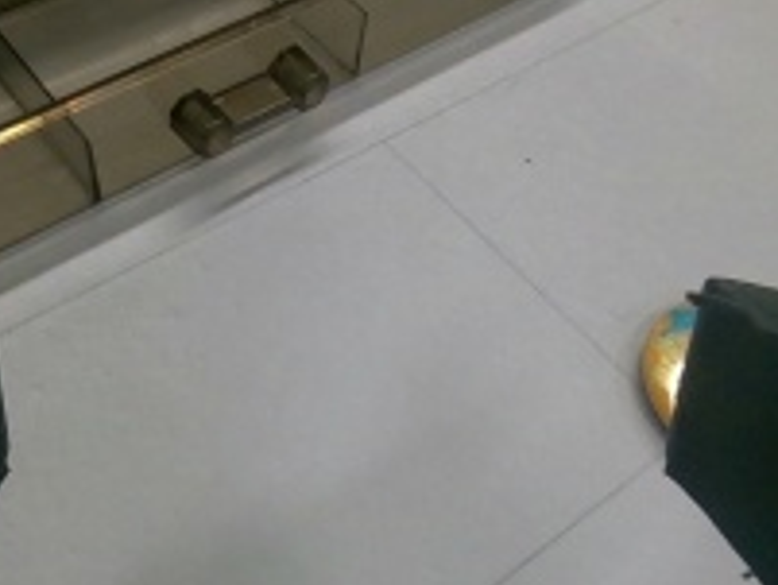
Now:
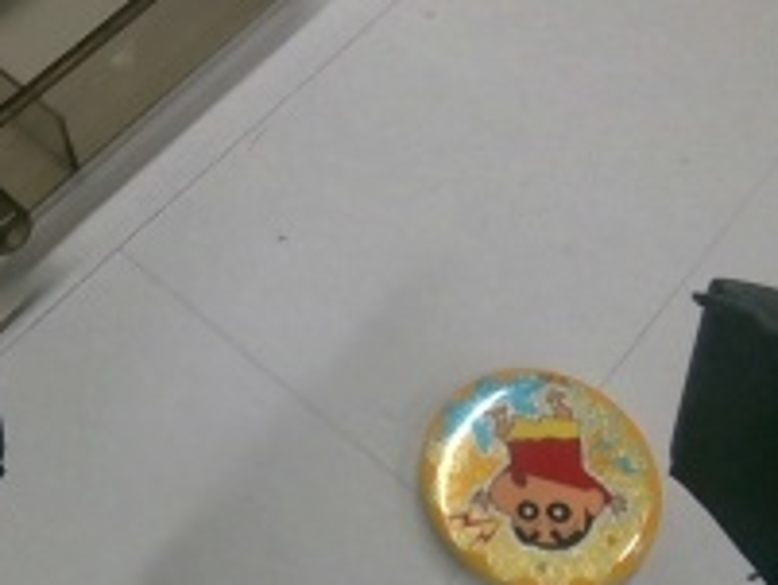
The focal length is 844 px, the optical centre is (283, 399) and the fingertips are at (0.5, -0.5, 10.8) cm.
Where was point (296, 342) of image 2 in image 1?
[534, 242]
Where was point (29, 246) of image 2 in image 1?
[307, 121]
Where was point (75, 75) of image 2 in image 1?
out of view
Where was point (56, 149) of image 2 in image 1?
[350, 45]
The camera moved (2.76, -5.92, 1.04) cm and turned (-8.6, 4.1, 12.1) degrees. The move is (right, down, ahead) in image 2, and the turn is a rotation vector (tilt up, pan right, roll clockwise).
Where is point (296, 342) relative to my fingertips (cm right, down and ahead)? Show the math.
Same point in image 1: (534, 242)
Lens distortion: small
With the camera's turn undone = (534, 242) rotated by (8.6, -4.1, -12.1) degrees = (427, 66)
Disparity in y = 66 - 342 = -276 px
Pixels from centre = 66 - 399 = -333 px
Depth = (focal length * move down - pixels from centre * move ahead) / disparity = (844 * (-5.92) - (-333) * 1.04) / (-276) = (-4996.48 - (-346.32)) / (-276) = -4650.16 / (-276) = 16.8 cm
Right of the camera = (x - centre x) * depth / focal length = (296 - 283) * 16.8 / 844 = 0.3 cm
Down from the camera = (y - centre y) * depth / focal length = (342 - 399) * 16.8 / 844 = -1.1 cm
From the fingertips = (right, down, depth) - fingertips = (0.3, -1.1, 16.8) - (0.5, -0.5, 10.8) = (-0.2, -0.6, 6.0) cm
Between the fingers? no
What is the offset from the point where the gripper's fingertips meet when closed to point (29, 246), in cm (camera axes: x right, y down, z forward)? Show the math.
Same point in image 1: (307, 121)
Lens distortion: small
With the camera's turn undone = (307, 121) rotated by (8.6, -4.1, -12.1) degrees = (170, -20)
Disparity in y = -20 - 246 = -266 px
Pixels from centre = -20 - 399 = -419 px
Depth = (focal length * move down - pixels from centre * move ahead) / disparity = (844 * (-5.92) - (-419) * 1.04) / (-266) = (-4996.48 - (-435.76)) / (-266) = -4560.72 / (-266) = 17.1 cm
Right of the camera = (x - centre x) * depth / focal length = (29 - 283) * 17.1 / 844 = -5.1 cm
Down from the camera = (y - centre y) * depth / focal length = (246 - 399) * 17.1 / 844 = -3.1 cm
From the fingertips = (right, down, depth) - fingertips = (-5.1, -3.1, 17.1) - (0.5, -0.5, 10.8) = (-5.6, -2.6, 6.3) cm
Between the fingers? no
